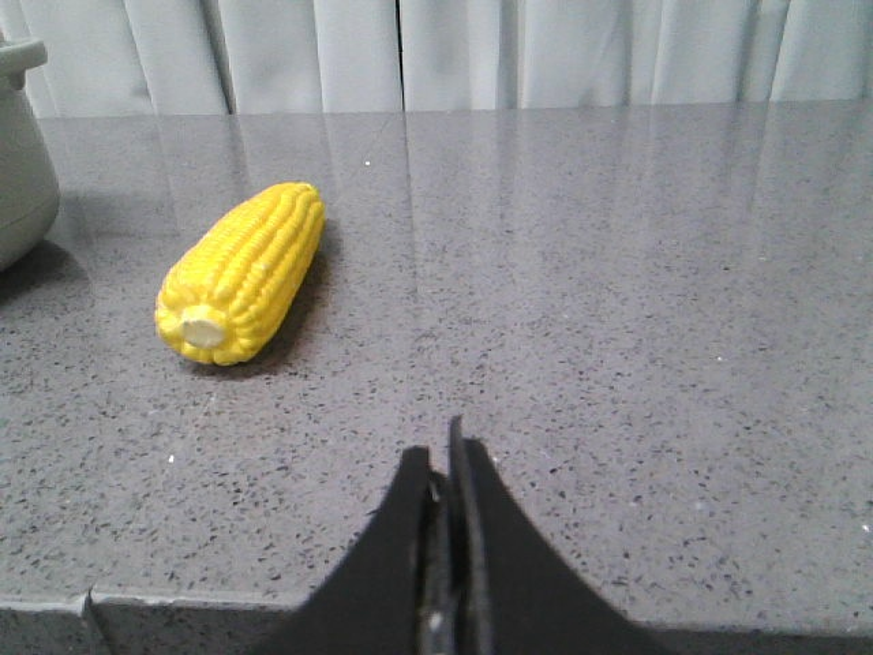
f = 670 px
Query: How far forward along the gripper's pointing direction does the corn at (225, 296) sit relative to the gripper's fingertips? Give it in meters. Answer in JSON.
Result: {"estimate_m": 0.157}
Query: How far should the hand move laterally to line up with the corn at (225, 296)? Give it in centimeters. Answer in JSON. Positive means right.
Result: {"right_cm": -8.7}
